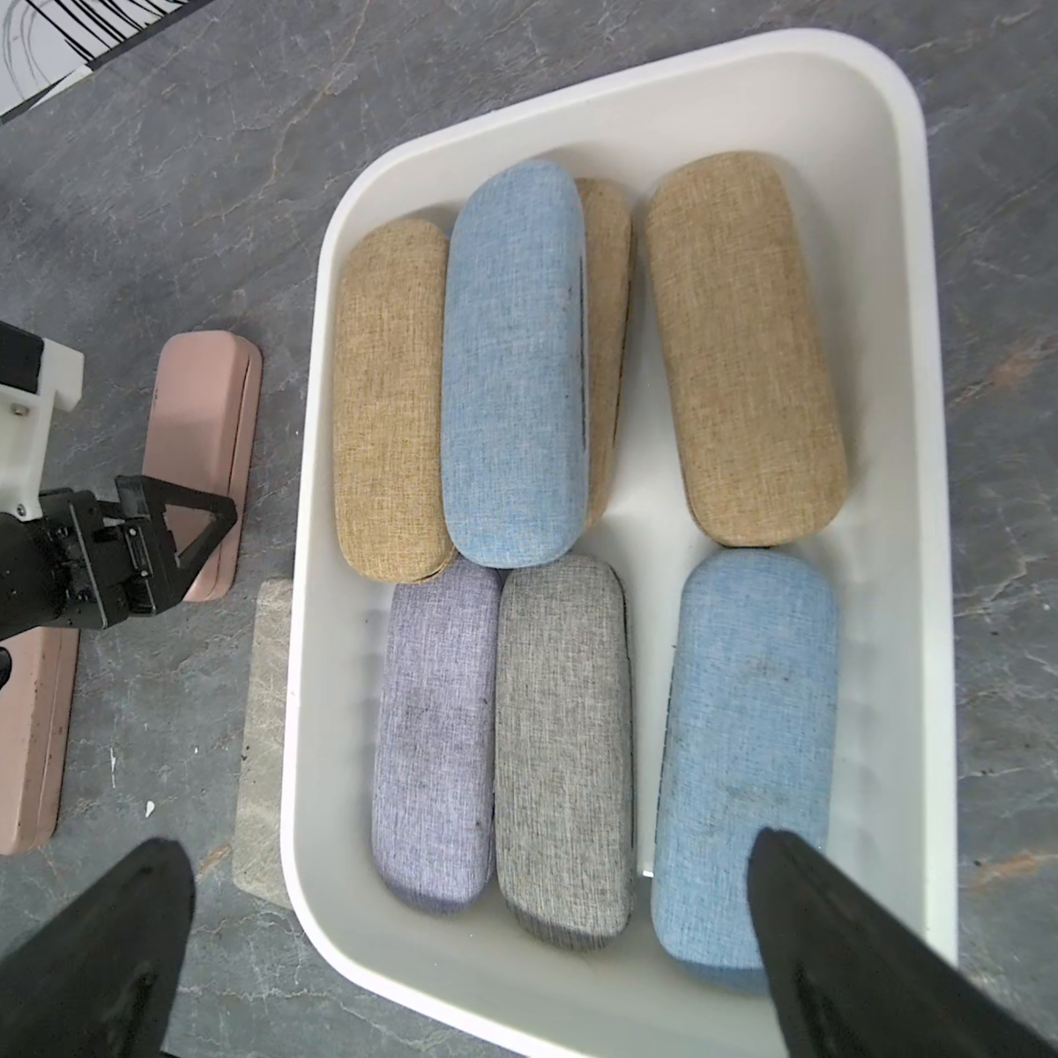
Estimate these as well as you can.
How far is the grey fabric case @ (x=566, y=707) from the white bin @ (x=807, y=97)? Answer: 24.3 cm
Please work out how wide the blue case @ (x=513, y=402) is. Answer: 6.0 cm
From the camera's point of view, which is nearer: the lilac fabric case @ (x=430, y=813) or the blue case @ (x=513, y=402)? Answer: the blue case
